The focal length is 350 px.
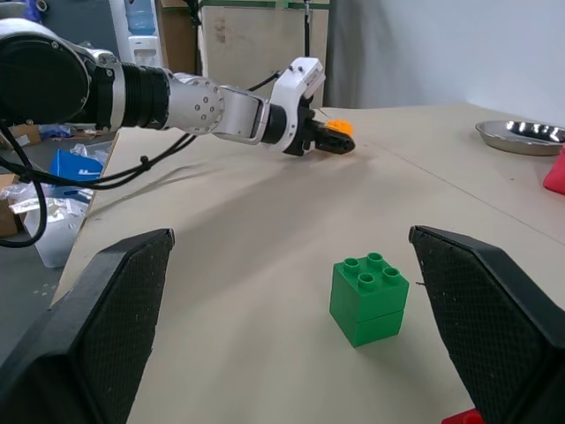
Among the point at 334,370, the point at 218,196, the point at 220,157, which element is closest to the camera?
the point at 334,370

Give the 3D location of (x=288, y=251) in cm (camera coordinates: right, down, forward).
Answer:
(0.9, 3.3, 29.5)

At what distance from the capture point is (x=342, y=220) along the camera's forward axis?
0.34 metres

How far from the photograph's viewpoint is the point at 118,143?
0.52 meters

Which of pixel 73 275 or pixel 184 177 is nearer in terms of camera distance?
pixel 73 275

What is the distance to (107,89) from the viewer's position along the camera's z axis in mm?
288

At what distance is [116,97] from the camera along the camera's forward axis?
0.969ft

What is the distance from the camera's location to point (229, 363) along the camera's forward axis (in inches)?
7.80

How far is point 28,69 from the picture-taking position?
23.1 cm

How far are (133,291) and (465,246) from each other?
0.242ft

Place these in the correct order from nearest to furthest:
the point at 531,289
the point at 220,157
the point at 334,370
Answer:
the point at 531,289
the point at 334,370
the point at 220,157

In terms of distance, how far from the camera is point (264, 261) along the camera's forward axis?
282 millimetres

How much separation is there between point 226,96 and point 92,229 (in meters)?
0.19

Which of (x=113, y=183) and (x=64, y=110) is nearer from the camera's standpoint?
(x=64, y=110)

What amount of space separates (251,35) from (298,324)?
3.281ft

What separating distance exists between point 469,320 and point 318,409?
5.18 inches

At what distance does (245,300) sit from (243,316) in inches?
0.57

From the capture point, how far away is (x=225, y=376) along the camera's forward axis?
7.50 inches

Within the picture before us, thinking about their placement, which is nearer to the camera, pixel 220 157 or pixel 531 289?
pixel 531 289

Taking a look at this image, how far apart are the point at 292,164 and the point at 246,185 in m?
0.09

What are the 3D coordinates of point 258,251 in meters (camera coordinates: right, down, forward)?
(-0.016, 0.033, 0.294)

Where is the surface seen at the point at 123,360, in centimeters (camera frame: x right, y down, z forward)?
(-3.0, 2.9, 6.8)

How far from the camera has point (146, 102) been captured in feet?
1.03
